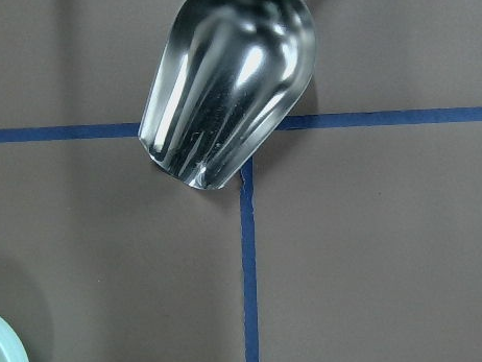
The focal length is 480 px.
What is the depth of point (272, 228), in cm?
35.2
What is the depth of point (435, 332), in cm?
34.5
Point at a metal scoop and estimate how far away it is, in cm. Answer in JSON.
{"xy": [226, 79], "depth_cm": 32.9}
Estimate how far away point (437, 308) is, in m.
0.345
